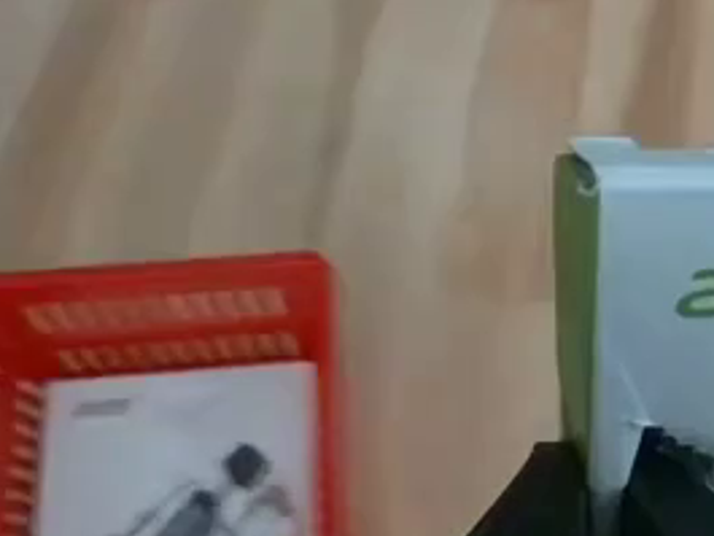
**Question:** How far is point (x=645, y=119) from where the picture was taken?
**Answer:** Approximately 0.333 meters.

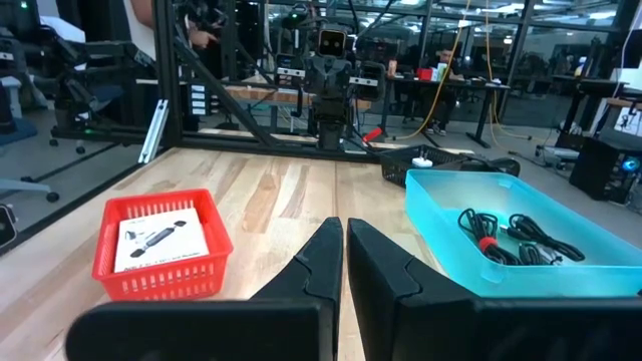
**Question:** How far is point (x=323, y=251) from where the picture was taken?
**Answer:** Approximately 0.079 meters.

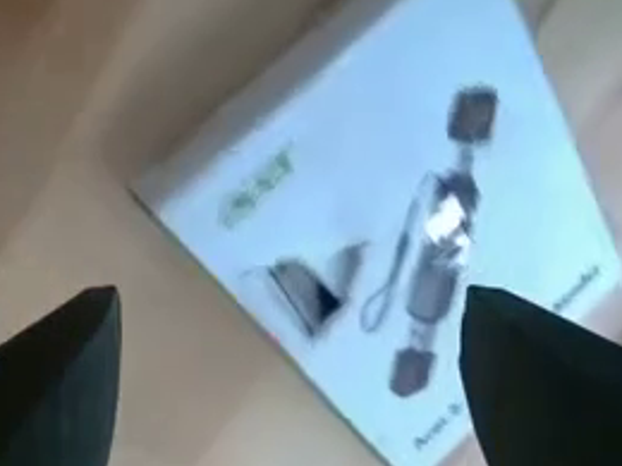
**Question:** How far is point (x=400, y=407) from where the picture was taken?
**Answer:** Approximately 0.188 meters.

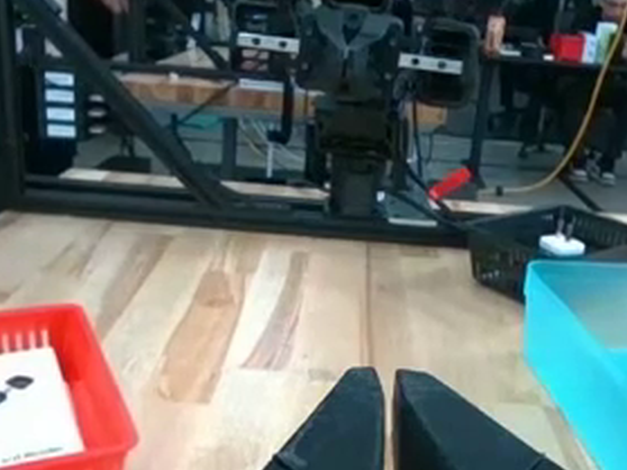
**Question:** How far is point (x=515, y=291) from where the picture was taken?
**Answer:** Approximately 0.616 meters.

